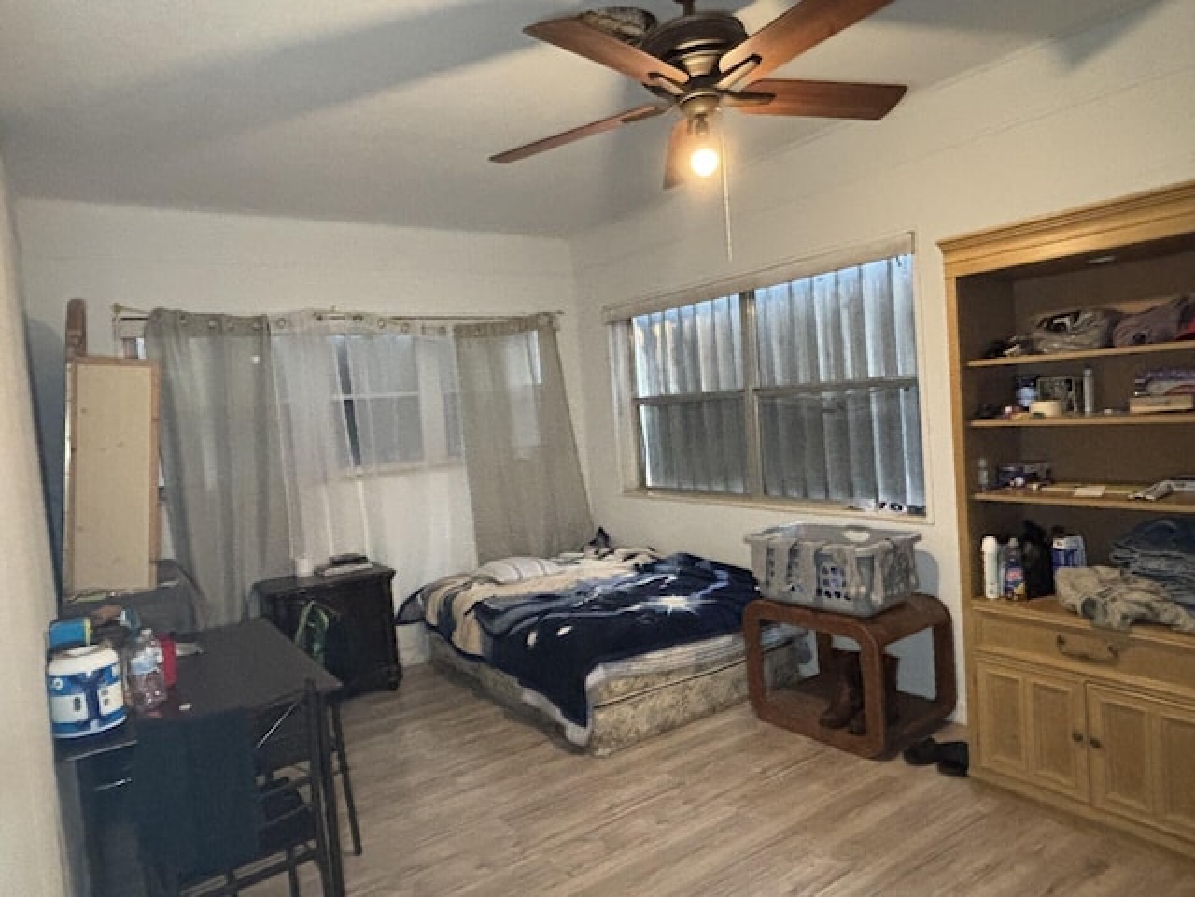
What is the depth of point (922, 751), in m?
3.011
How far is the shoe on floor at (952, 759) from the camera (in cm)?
293.2
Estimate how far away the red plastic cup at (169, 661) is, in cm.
224.8
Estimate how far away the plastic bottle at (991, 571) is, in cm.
275.4
